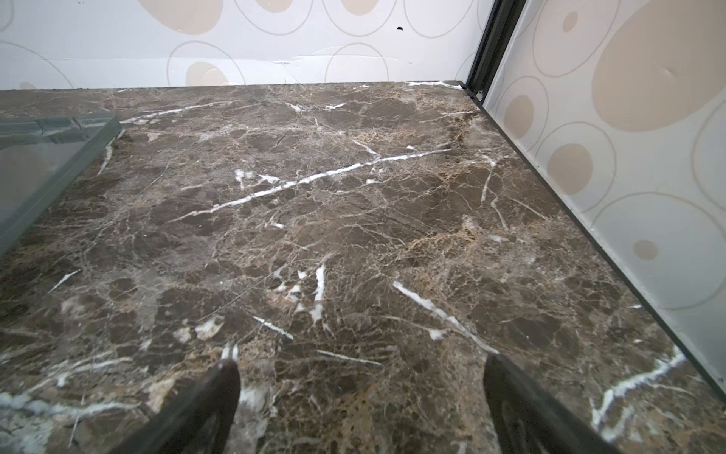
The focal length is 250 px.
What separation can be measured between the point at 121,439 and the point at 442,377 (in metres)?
0.17

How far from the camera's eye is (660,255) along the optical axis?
232 mm

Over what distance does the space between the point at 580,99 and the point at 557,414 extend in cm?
34.8

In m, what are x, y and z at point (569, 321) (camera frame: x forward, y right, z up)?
(0.176, 0.143, -0.062)

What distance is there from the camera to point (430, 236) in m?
0.21

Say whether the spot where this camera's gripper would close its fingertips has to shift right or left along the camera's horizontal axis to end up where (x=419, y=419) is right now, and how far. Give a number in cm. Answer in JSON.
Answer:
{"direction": "right", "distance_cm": 3.2}

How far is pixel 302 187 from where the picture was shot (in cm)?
23.9

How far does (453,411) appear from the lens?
142mm

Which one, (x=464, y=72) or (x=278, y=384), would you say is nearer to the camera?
(x=278, y=384)

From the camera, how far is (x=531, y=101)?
350 mm

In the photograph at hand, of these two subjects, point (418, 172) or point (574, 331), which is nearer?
point (574, 331)

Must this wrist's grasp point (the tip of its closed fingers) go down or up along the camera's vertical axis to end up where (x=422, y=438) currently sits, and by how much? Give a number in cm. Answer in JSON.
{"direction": "down", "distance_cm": 5.5}

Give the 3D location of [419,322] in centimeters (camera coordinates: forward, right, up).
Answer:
(17.0, 3.7, -6.1)

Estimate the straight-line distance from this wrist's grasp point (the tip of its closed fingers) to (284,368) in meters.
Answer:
0.08

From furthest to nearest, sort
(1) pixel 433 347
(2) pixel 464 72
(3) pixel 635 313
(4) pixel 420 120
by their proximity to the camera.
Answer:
1. (2) pixel 464 72
2. (4) pixel 420 120
3. (3) pixel 635 313
4. (1) pixel 433 347

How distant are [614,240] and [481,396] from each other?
242 millimetres

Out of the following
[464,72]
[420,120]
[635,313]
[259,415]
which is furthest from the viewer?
[464,72]

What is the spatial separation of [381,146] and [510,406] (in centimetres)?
24.6

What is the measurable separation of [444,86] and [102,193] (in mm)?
418

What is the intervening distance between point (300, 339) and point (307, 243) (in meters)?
0.07

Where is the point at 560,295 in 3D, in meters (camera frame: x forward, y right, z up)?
(0.188, 0.146, -0.049)

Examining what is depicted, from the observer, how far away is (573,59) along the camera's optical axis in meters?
0.29

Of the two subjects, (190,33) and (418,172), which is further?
(190,33)

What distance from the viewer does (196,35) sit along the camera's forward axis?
1.104ft

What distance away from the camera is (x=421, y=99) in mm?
353

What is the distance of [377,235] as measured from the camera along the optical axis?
0.690 ft

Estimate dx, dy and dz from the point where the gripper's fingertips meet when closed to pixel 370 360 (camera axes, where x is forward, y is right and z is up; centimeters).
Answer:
(6.0, 0.6, -2.7)
